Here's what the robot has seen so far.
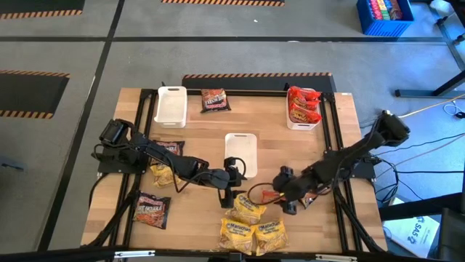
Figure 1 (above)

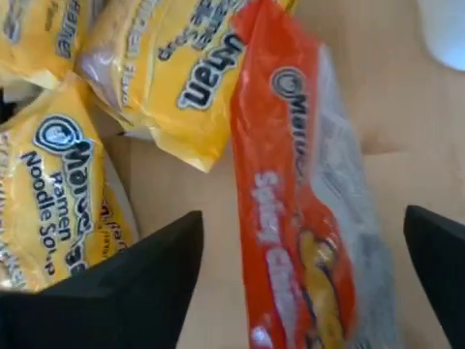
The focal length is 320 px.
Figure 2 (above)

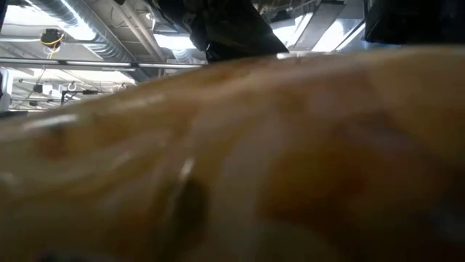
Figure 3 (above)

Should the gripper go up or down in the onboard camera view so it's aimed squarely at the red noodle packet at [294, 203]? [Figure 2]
The answer is up.
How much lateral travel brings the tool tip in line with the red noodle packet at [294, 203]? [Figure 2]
Should be 0.4 cm to the left.
